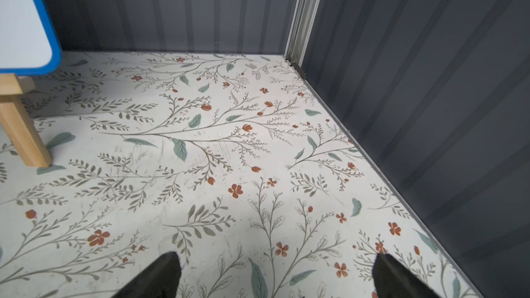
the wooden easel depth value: 21 centimeters
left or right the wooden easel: left
